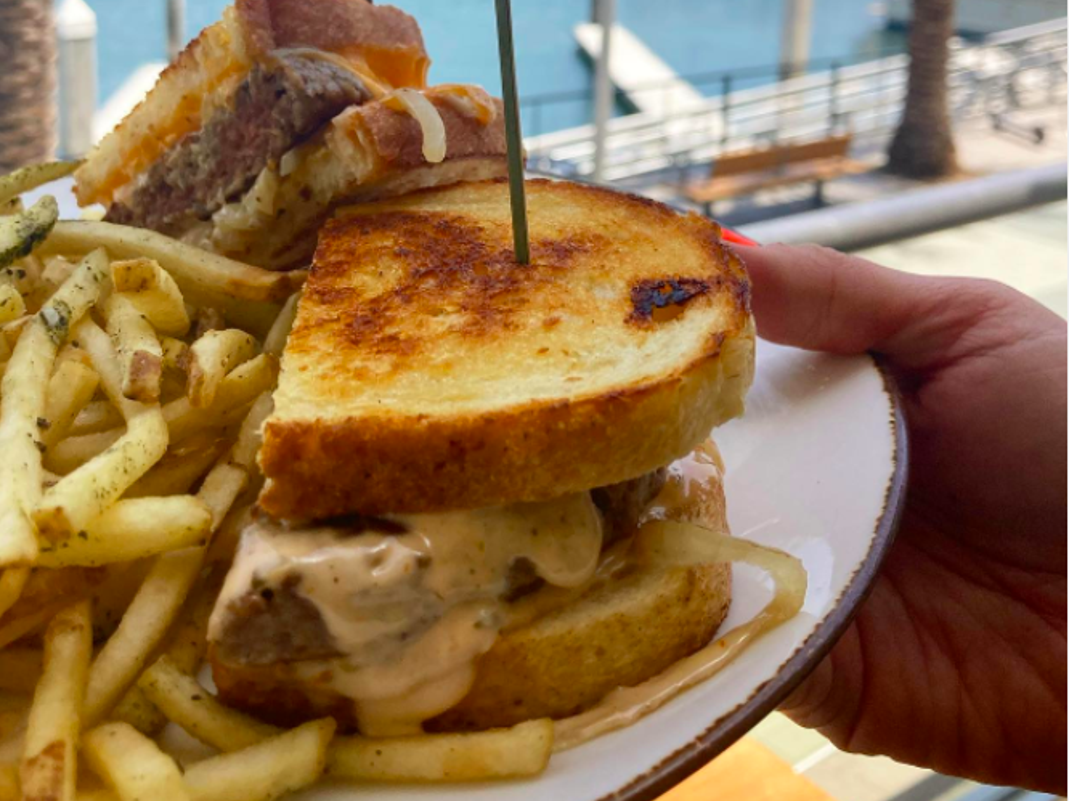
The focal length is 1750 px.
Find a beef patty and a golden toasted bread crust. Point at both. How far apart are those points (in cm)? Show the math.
Beef patty: pixel (307, 628), depth ≈ 33.8 cm
Golden toasted bread crust: pixel (548, 647), depth ≈ 36.0 cm
Gap across the image ≈ 4.8 cm
Depth gap = 36.0 - 33.8 = 2.2 cm
Distance = √(gap across the image² + depth gap²) = √(4.8² + 2.2²) = 5.3 cm
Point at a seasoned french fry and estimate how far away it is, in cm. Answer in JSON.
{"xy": [203, 788], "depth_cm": 32.9}
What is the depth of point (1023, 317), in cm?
53.3
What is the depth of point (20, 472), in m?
0.354
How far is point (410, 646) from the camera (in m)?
0.347
